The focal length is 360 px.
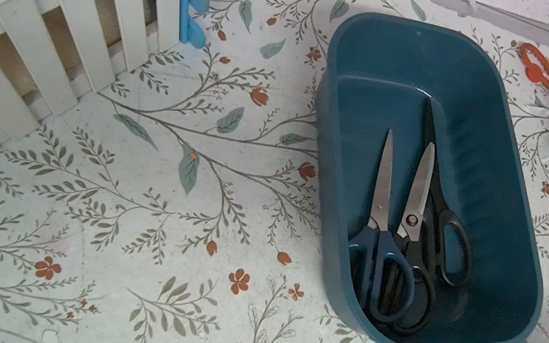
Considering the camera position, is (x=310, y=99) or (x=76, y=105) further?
(x=310, y=99)

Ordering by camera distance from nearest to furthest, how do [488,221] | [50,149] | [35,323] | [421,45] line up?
[35,323], [50,149], [488,221], [421,45]

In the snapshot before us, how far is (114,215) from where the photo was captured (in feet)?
0.859

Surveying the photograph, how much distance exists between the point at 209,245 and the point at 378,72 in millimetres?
229

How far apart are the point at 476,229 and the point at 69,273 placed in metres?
0.325

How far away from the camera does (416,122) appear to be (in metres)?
0.360

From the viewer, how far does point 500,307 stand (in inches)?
10.89

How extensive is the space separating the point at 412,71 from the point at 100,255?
0.314 meters

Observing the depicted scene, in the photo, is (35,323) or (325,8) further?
(325,8)

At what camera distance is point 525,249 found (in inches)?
10.73

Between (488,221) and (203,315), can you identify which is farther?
(488,221)

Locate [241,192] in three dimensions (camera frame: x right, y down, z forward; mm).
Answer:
(-26, 17, 289)

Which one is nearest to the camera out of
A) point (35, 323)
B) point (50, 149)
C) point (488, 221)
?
point (35, 323)

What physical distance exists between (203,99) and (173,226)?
0.338ft

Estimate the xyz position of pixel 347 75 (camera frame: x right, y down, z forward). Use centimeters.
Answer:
(7.2, -8.7, 36.2)

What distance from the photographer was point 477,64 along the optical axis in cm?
32.7

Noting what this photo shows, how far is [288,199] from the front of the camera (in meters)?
0.296

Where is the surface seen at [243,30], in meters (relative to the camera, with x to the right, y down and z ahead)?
(-0.027, -0.117, 0.343)

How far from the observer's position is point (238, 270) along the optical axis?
0.266 m

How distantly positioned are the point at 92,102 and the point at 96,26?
6.5 centimetres

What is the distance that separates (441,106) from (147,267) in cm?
30.8

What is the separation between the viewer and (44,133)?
10.77 inches

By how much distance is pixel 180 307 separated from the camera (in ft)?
0.816
